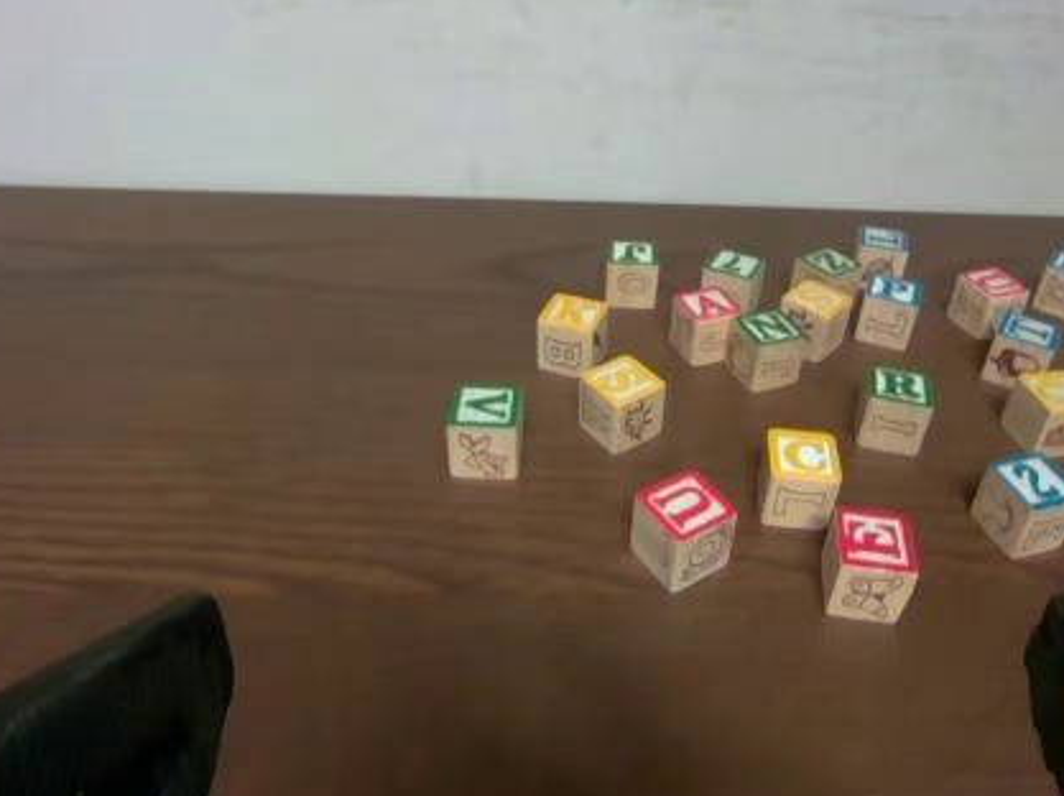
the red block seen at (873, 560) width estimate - 3 cm.
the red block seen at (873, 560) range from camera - 31 cm.
